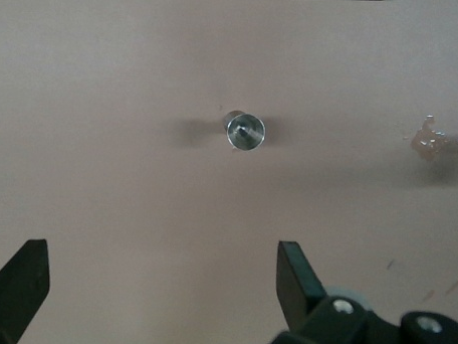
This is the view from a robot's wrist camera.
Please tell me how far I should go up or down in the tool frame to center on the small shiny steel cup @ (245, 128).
up 0.017m

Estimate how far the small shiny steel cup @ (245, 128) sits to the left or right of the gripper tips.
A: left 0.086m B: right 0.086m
B: right 0.086m

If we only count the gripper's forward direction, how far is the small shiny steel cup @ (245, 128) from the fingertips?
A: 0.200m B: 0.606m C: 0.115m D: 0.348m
D: 0.348m

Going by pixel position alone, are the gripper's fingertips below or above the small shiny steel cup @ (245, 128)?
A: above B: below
B: below

